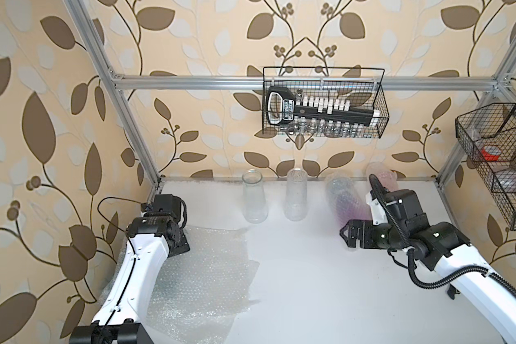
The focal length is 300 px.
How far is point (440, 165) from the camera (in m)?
1.210
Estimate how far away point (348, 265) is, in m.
0.988
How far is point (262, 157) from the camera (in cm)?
118.7
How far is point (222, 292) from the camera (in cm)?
90.9
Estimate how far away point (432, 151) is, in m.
1.163
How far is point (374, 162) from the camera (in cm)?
118.7
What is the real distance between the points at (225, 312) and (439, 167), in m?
0.990
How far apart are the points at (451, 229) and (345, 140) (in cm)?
66.8
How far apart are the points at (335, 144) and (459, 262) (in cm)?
73.5
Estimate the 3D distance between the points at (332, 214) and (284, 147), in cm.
31.4
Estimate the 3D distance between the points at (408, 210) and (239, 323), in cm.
57.3
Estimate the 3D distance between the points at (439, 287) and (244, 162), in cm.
88.4
